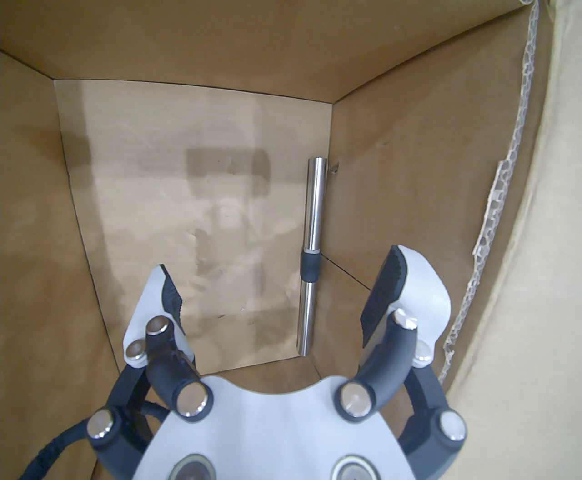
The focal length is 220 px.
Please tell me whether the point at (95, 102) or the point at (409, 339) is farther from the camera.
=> point at (95, 102)
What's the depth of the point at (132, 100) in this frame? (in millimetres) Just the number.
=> 201
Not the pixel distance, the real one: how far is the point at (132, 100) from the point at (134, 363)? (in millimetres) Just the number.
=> 235
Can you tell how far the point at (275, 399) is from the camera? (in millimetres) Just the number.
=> 63
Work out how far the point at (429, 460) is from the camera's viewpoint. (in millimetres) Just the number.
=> 60
